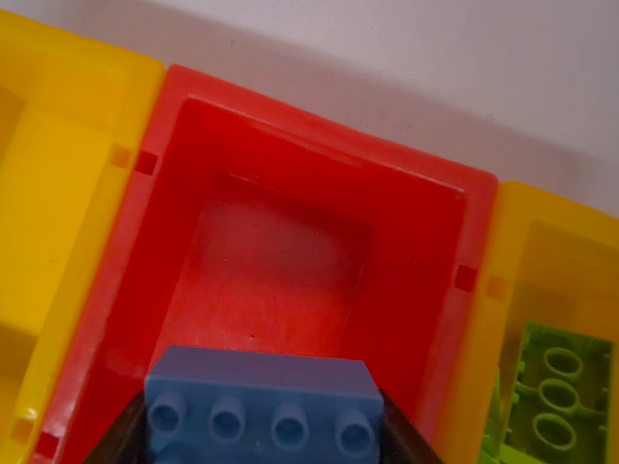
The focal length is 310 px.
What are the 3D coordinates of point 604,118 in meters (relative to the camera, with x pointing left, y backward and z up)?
(-0.172, -0.223, 0.064)

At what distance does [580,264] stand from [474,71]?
0.403 feet

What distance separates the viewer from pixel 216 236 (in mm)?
171

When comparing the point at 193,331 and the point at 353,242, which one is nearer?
the point at 193,331

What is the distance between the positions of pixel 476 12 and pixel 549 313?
0.17m

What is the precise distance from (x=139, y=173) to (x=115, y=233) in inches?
0.80

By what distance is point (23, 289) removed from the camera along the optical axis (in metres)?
0.15

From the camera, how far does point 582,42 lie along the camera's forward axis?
22.6cm

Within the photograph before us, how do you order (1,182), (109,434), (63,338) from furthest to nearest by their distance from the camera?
(1,182)
(63,338)
(109,434)

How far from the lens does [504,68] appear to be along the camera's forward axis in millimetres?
216

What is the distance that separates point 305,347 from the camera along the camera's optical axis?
176mm

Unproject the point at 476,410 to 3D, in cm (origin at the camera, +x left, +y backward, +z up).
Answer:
(-5.1, -11.0, -5.3)

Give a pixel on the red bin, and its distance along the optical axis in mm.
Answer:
[276, 252], 177 mm

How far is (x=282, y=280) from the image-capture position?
0.18 m

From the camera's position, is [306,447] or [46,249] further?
[46,249]

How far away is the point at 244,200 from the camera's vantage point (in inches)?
6.91

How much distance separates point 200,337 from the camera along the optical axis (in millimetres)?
165

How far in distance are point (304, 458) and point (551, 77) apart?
0.25 m

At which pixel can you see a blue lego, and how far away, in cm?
(262,435), 7.9 cm
